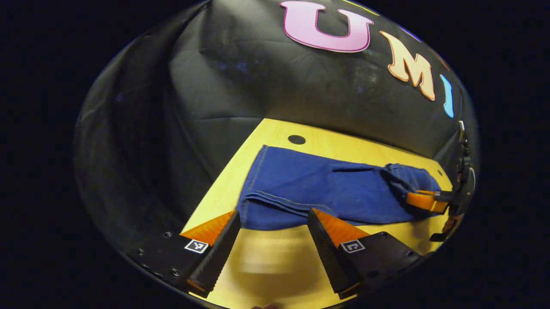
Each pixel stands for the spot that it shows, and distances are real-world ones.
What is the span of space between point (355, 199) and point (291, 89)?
1.329ft

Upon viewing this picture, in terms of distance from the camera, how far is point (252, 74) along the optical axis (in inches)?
15.03

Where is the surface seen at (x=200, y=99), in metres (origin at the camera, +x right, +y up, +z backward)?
(-0.286, 0.256, -0.430)

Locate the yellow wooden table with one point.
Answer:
[266,266]

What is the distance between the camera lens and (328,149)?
0.385 m

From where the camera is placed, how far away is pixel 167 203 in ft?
1.361

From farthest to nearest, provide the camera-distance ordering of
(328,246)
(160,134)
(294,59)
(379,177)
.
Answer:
(160,134) → (294,59) → (379,177) → (328,246)

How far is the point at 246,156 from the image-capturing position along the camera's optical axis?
321mm

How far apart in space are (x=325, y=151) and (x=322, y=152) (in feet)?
0.053

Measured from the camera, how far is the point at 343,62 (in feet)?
0.935

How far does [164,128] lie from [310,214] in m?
0.582

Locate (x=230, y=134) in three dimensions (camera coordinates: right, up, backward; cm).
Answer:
(-18.4, 10.6, -53.4)

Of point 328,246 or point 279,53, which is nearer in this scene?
point 328,246

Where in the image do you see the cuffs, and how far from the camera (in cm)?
[258,206], 20.5 cm

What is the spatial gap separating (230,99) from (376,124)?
0.560 m

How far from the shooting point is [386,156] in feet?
1.258

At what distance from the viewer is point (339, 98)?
0.386m

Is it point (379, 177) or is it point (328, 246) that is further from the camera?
point (379, 177)

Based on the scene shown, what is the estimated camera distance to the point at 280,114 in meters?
0.484
